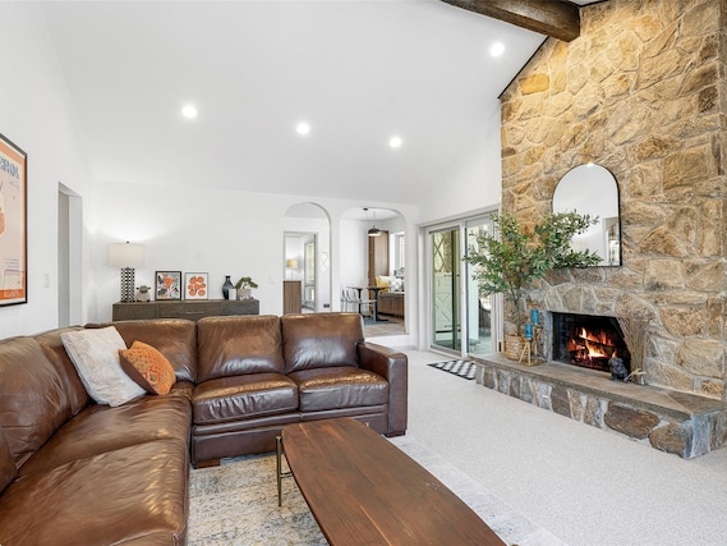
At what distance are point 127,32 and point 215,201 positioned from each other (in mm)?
2491

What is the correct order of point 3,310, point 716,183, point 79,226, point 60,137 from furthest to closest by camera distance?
point 79,226, point 60,137, point 716,183, point 3,310

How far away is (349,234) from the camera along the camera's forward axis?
11.0 metres

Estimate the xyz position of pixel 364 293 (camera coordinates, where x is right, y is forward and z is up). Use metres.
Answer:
(0.03, 10.78, -0.54)

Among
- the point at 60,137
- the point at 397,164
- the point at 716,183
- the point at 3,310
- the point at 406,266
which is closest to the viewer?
the point at 3,310

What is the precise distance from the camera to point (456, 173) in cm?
565

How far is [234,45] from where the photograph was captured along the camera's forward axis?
141 inches

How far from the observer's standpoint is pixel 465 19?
3697mm

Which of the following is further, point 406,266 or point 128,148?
point 406,266

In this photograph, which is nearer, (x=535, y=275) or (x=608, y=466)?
(x=608, y=466)

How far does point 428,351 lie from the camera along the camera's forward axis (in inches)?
256

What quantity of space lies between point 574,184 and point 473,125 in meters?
1.64

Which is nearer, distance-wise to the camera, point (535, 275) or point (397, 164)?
point (535, 275)

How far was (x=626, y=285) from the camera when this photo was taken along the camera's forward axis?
11.5 feet

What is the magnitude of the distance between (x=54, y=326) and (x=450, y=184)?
4.84 metres

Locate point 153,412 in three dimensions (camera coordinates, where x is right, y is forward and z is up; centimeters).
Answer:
(-116, 222, -77)

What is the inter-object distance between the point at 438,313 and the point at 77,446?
5296 millimetres

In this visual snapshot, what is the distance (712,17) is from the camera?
117 inches

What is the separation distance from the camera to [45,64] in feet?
10.4

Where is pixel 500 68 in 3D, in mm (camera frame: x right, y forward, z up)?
(1469, 4377, 2198)

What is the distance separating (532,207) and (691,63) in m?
1.70

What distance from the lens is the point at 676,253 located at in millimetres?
3178

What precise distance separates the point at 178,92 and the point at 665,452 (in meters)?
5.08
